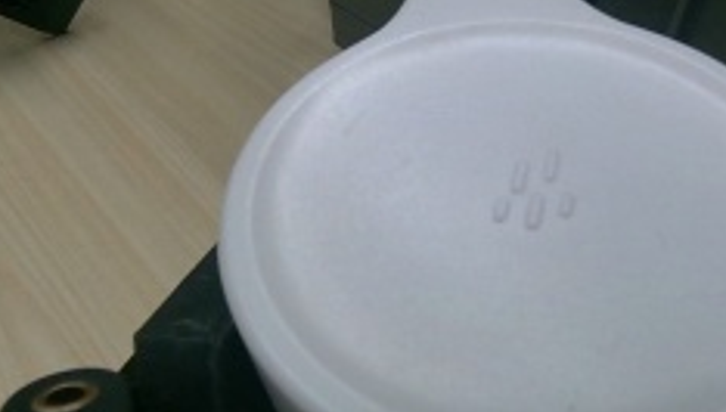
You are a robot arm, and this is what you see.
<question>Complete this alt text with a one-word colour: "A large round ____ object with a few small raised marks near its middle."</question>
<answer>White</answer>
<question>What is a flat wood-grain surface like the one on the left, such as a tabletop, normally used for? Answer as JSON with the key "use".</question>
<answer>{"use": "supporting things placed on it"}</answer>
<question>How far is it from the surface at (259, 311) over to the point at (538, 267)? (in centimeters)</question>
<answer>2.9 cm</answer>
<question>What's the length of the vector from the surface at (336, 286) to the surface at (538, 336)? (in centimeters)</question>
<answer>2.1 cm</answer>
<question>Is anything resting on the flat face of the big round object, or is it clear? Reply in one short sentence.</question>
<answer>The flat face is clear, with nothing resting on it.</answer>
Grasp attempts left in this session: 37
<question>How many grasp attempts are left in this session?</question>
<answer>37 grasp attempts</answer>
